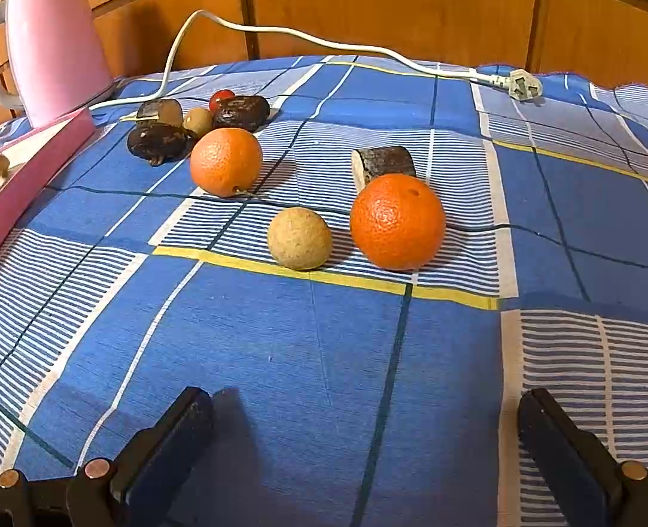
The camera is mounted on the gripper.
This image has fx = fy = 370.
Question: Report the depth value at the spot at pixel (192, 96).
Answer: 14.0 in.

Question: Report the depth value at the spot at pixel (300, 239).
Answer: 5.7 in.

Question: Report the depth value at the spot at pixel (623, 121).
Answer: 11.0 in.

Question: Report the depth value at the spot at pixel (572, 15).
Answer: 11.9 in.

Question: Report the depth value at the spot at pixel (238, 270).
Answer: 6.2 in.

